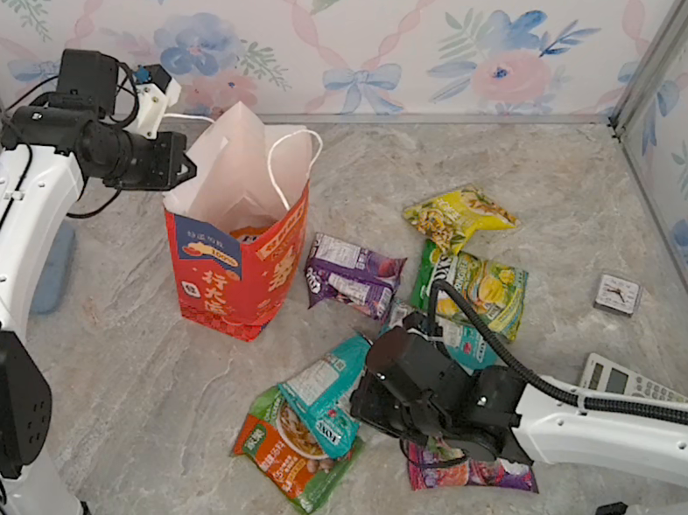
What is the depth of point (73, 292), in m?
1.003
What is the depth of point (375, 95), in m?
1.239
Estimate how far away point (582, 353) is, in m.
0.937
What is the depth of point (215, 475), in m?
0.831
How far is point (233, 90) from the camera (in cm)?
122.0
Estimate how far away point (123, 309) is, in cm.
98.5
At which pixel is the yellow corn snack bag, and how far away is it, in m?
(450, 220), 1.043 m
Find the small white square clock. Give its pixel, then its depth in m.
(614, 295), 0.972 m
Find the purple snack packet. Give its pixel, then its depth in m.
(356, 278), 0.971 m
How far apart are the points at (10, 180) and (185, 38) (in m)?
0.644
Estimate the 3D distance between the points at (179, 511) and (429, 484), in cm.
31.3
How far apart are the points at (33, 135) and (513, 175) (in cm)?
85.7
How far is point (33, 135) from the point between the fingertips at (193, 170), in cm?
28.2
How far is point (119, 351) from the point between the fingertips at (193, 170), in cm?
29.9
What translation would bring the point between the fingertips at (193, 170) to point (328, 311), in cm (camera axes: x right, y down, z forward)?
18.7, 21.0, 14.1
